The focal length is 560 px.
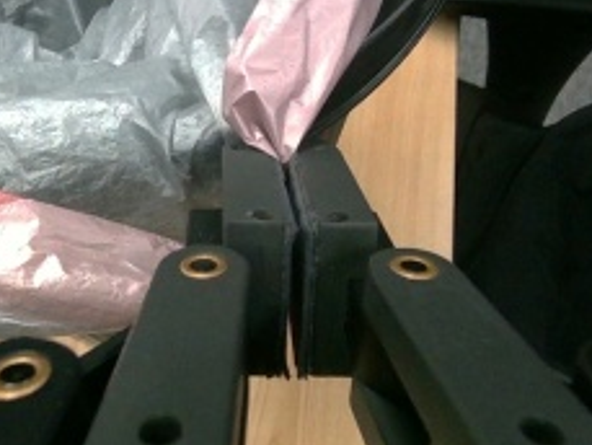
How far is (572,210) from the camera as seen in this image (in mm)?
396

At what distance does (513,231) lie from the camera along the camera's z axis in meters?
0.406

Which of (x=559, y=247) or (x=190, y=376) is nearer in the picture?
(x=190, y=376)

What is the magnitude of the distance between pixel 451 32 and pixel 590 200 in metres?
0.177

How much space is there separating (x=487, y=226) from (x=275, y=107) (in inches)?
13.41

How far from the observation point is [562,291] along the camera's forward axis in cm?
38.2

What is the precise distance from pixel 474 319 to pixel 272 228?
3.3 cm

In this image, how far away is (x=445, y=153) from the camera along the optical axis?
16.56 inches

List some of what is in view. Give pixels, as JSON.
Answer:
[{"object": "pink hem", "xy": [308, 32]}]

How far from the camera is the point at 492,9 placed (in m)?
0.427

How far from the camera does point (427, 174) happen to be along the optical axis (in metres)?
0.412

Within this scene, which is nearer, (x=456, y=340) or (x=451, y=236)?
(x=456, y=340)

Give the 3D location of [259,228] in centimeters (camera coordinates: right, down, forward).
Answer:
(-0.6, 0.1, 8.9)

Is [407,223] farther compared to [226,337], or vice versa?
[407,223]

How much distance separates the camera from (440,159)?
1.371ft

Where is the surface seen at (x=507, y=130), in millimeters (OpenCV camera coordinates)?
(173, -76, 476)

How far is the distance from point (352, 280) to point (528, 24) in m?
0.426

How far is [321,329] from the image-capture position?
9.2 cm
